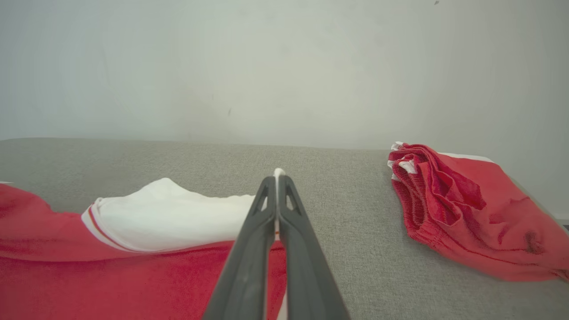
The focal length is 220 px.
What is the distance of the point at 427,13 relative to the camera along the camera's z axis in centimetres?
35.4

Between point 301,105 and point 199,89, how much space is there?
8.85 inches

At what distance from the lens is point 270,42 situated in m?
0.407

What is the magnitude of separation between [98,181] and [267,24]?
1.192 ft

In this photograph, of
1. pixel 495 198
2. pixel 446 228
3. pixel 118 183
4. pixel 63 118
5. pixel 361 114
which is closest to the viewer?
pixel 446 228

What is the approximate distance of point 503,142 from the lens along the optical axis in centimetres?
46.2

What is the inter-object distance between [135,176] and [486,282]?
0.397 m

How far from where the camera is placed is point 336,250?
20.3 centimetres

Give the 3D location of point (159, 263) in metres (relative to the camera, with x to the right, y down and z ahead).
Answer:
(-0.103, 0.087, 0.178)

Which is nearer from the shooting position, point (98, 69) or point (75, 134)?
point (98, 69)

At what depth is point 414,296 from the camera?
0.171 meters

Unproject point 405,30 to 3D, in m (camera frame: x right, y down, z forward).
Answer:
(0.212, -0.222, 0.372)

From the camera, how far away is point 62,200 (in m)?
0.250

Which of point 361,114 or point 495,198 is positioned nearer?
point 495,198

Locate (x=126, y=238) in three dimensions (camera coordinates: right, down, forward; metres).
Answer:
(-0.102, 0.052, 0.139)

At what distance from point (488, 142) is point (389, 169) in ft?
1.127

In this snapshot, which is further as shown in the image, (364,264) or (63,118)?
(63,118)

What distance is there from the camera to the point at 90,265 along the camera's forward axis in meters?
0.175

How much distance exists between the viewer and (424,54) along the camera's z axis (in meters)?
0.389

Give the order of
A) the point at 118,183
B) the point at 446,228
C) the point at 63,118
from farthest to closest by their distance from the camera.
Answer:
the point at 63,118
the point at 118,183
the point at 446,228

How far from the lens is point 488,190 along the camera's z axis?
0.230 metres

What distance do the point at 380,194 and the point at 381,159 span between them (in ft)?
0.283

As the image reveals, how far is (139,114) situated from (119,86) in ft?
0.237
